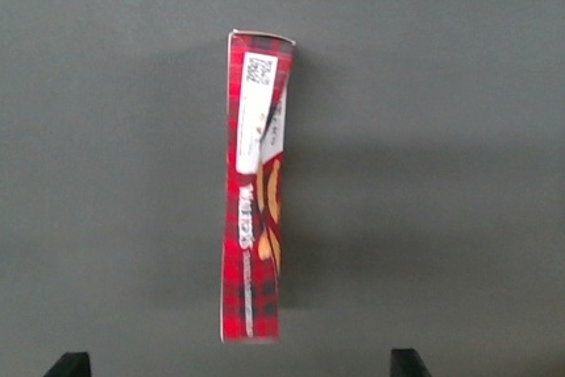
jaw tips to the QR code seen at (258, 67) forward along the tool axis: 16.9 cm
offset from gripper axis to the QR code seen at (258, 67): right: 0.3 cm, up: 10.1 cm
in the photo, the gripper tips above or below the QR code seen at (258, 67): below
